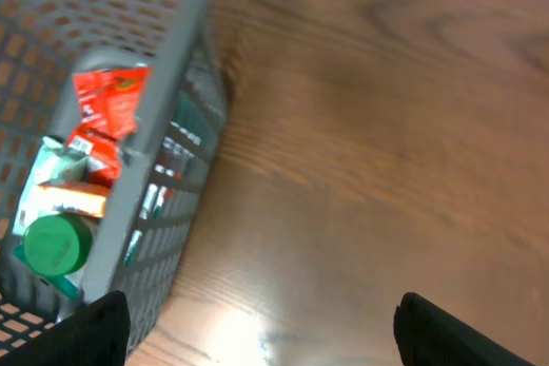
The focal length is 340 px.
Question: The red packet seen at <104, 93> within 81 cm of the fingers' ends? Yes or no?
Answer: Yes.

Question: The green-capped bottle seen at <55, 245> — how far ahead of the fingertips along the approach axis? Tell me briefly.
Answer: Looks like 22.0 cm.

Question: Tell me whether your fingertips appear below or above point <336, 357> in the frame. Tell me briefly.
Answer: The fingertips appear above point <336, 357> in the frame.

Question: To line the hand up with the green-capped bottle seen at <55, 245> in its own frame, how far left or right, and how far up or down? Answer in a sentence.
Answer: Move 21.2 cm left and 13.4 cm down.

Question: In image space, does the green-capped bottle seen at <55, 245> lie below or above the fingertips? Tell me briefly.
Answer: The green-capped bottle seen at <55, 245> appears above the fingertips in the image.

